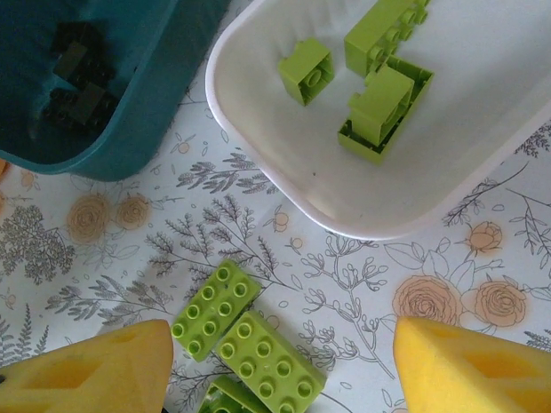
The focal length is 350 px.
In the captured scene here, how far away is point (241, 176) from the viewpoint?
0.845ft

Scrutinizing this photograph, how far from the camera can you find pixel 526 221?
20.7 cm

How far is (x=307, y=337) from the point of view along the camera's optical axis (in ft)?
0.732

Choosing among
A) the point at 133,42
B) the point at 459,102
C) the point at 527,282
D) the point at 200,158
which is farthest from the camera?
the point at 133,42

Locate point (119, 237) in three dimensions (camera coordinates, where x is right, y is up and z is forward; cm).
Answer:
(-12.2, -2.4, 27.1)

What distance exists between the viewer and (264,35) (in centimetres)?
22.4

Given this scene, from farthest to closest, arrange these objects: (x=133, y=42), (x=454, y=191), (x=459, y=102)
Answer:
(x=133, y=42)
(x=459, y=102)
(x=454, y=191)

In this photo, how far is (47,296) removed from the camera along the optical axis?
276mm

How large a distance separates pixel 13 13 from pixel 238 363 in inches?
12.65

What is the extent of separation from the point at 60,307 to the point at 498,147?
31.2cm

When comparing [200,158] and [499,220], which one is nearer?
[499,220]

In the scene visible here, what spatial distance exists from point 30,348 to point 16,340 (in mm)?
16

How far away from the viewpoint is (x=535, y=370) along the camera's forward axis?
2.49 inches

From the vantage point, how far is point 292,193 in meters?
0.177

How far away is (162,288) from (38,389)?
0.659 ft

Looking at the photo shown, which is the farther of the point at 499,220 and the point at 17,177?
the point at 17,177

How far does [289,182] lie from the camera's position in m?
0.180

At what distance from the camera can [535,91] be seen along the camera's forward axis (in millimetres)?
215

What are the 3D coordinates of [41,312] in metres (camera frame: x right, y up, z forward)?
(-0.186, -0.084, 0.274)

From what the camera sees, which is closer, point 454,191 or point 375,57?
point 454,191

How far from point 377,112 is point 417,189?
67 mm

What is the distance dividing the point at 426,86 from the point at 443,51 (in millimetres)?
48

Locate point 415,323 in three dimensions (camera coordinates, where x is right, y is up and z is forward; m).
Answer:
(0.034, -0.028, 0.083)
